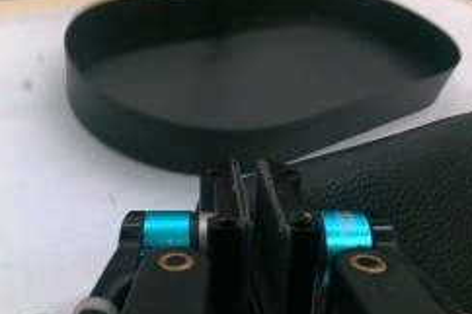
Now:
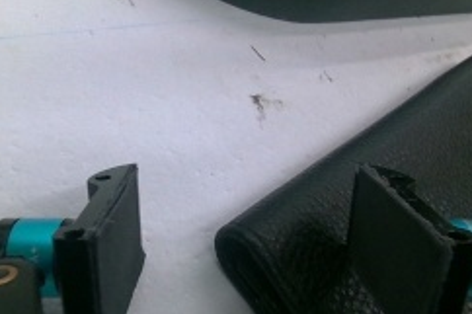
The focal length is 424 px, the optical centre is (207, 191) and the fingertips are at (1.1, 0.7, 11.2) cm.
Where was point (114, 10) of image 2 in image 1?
[99, 211]
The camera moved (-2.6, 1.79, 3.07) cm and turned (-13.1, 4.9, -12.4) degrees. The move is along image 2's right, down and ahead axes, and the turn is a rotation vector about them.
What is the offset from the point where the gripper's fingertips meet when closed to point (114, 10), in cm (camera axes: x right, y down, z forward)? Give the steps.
Match in image 1: (99, 211)
Lens distortion: small
With the camera's turn undone = (99, 211) rotated by (13.1, -4.9, 12.4) degrees = (66, 84)
Disparity in y = 84 - 10 = 74 px
Pixels from centre = 84 - 191 = -107 px
Depth = (focal length * move down - pixels from centre * move ahead) / disparity = (424 * 1.79 - (-107) * 3.07) / 74 = (758.96 - (-328.49)) / 74 = 1087.45 / 74 = 14.7 cm
Right of the camera = (x - centre x) * depth / focal length = (114 - 207) * 14.7 / 424 = -3.2 cm
Down from the camera = (y - centre y) * depth / focal length = (10 - 191) * 14.7 / 424 = -6.3 cm
From the fingertips = (right, down, depth) - fingertips = (-3.2, -6.3, 14.7) - (1.1, 0.7, 11.2) = (-4.3, -7.0, 3.5) cm
Between the fingers? no
